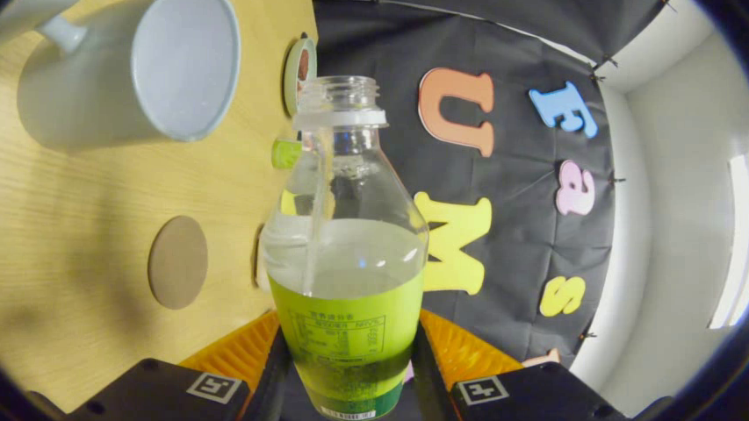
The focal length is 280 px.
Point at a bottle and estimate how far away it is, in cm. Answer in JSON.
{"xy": [345, 233], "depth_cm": 8.8}
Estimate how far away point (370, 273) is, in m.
0.086
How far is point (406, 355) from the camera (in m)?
0.108
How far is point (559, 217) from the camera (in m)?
0.846
